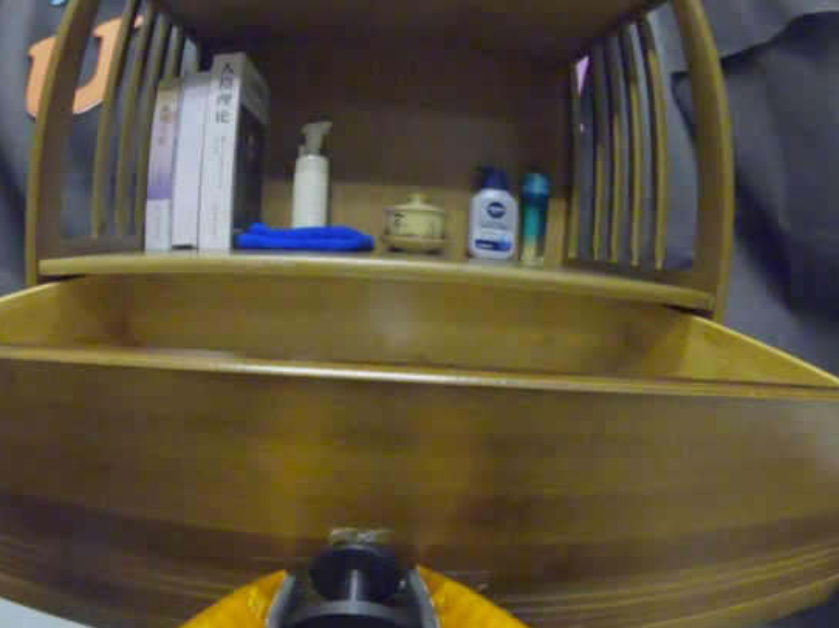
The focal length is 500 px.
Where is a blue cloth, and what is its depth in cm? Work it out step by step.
Location: (304, 237)
Opposite edges: (236, 237), (373, 239)
Size in pixels = sqrt((373 - 236)**2 + (239 - 237)**2) = 137 px
Real size ~ 15.1 cm
Depth = focal length * real size / size in pixels = 500 * 15.1 / 137 = 55.1 cm
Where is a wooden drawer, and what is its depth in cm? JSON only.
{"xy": [369, 480], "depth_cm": 13.5}
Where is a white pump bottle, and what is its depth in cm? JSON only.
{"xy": [311, 174], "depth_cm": 58.1}
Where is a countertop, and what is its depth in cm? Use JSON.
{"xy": [376, 268], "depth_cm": 32.1}
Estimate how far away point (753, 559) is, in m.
0.147
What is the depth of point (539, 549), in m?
0.141
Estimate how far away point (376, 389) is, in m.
0.129
